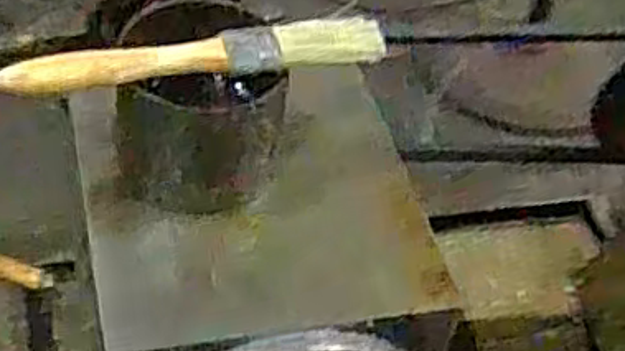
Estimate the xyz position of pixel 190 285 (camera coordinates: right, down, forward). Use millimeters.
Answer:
(-58, 52, 443)

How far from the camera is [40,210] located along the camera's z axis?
74.5 centimetres

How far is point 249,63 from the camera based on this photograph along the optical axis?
1.303ft

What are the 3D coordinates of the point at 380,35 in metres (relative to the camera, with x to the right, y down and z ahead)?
(0.028, -0.061, 0.415)

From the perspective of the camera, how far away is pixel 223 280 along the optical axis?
0.44m

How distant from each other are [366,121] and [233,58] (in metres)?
0.10

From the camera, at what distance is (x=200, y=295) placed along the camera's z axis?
44.6 cm

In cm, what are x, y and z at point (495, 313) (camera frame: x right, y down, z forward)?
(11.8, 9.1, 64.3)

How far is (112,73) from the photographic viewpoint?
379 mm

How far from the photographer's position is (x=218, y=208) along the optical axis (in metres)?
0.42

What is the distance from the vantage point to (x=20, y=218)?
0.74 metres

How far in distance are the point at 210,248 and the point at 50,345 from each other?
1.252 feet

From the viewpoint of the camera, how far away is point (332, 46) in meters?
0.41

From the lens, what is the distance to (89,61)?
0.38 metres
